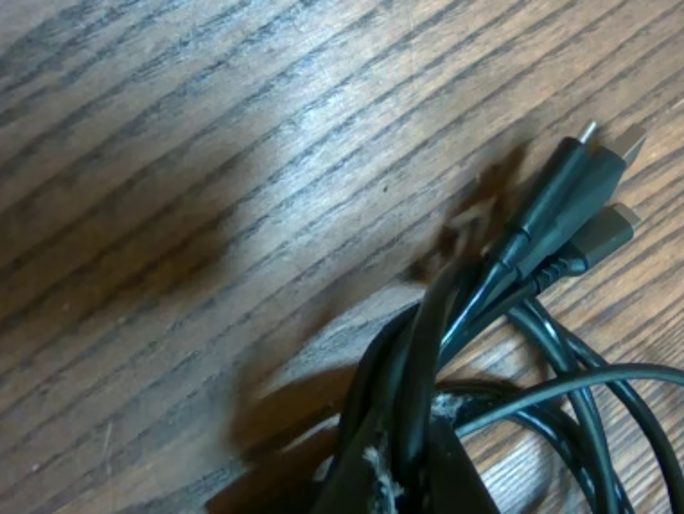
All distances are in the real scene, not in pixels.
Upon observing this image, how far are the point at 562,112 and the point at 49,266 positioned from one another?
11.7 centimetres

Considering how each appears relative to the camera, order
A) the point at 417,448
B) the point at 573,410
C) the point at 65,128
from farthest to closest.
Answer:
the point at 573,410 > the point at 65,128 > the point at 417,448

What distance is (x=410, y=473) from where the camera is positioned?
3.24 inches

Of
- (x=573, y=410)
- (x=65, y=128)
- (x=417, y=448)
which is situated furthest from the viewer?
(x=573, y=410)

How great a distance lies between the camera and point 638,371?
0.14 meters

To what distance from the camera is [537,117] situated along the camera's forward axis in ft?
0.45

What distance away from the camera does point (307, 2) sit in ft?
0.39

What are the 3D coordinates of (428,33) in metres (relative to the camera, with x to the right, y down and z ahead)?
(0.019, -0.049, 0.125)

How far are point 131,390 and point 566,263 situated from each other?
0.317 ft

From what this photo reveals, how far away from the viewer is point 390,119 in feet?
0.41

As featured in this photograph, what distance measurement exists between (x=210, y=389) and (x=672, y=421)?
0.14 meters

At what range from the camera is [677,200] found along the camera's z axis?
15.2 cm

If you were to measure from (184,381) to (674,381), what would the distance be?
12.3 centimetres

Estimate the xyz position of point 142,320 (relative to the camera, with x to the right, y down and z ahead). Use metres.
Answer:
(-0.039, 0.013, 0.122)

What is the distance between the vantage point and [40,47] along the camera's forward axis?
0.11m

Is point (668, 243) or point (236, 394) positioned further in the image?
point (668, 243)

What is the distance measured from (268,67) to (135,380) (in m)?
0.07

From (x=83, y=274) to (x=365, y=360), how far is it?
5.7 centimetres

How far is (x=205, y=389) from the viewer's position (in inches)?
5.05

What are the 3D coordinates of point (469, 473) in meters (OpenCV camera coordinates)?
(0.016, 0.026, 0.071)

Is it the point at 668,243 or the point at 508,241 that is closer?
the point at 508,241

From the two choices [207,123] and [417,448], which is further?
[207,123]

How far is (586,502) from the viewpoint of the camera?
16.4 cm
